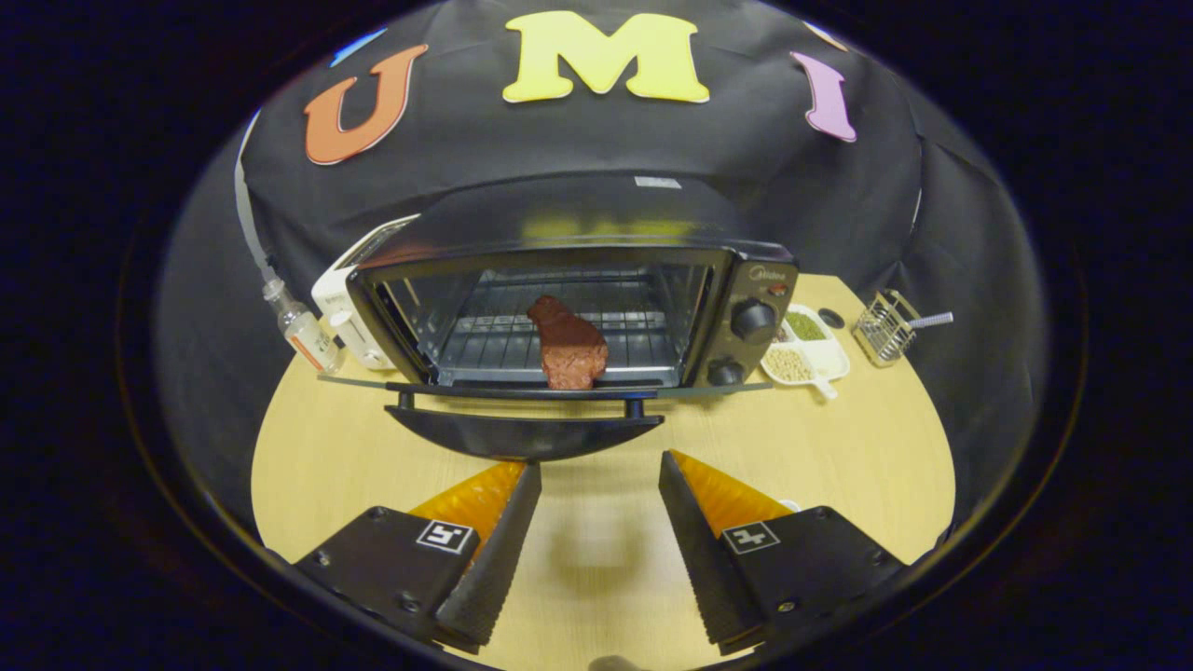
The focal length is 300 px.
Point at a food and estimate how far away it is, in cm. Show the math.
Location: (573, 341)
Opposite edges: (541, 349), (598, 332)
Size in pixels = sqrt((598 - 541)^2 + (349 - 332)^2) = 59 px
Physical size ≈ 5.5 cm
Distance = focal length * physical size / size in pixels = 300 * 5.5 / 59 = 28.0 cm
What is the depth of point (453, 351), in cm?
28.9
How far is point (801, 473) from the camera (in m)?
0.223
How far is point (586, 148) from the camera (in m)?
0.395
